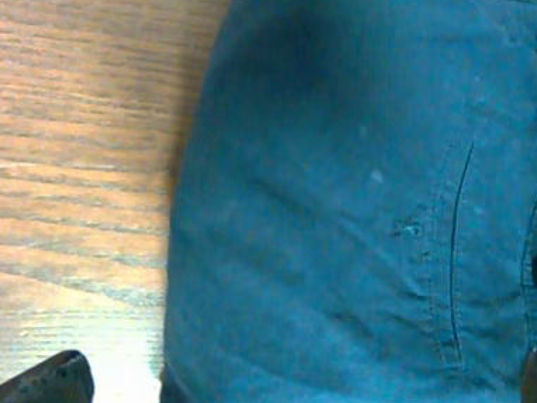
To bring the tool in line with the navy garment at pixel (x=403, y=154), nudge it right.
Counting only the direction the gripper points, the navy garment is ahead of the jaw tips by 151 millimetres.
